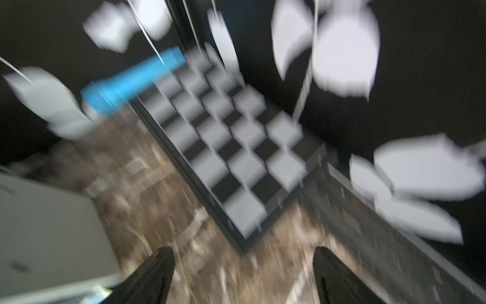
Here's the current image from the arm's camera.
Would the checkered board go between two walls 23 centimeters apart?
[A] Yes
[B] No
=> [A]
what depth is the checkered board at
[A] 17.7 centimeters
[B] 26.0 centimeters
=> [B]
